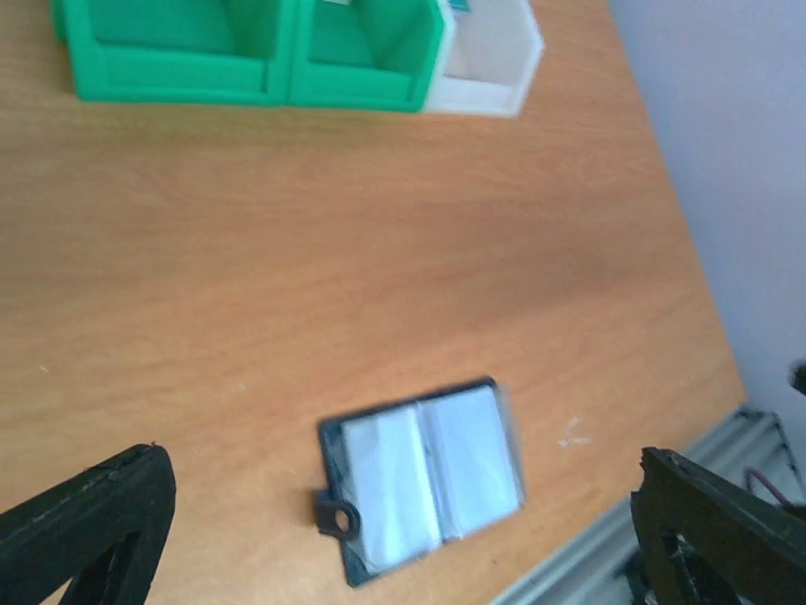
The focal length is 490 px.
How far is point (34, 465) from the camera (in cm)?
23.4
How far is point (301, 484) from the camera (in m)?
0.302
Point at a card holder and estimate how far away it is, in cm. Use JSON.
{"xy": [423, 472], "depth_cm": 34.0}
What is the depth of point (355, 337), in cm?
34.9
